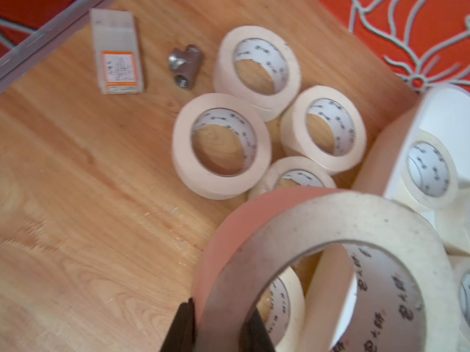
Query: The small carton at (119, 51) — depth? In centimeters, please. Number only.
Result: 26.1
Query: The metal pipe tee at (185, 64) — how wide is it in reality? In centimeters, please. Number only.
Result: 3.9
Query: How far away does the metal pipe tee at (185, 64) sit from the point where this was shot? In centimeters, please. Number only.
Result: 27.7
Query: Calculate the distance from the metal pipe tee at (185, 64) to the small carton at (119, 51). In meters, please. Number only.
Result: 0.078
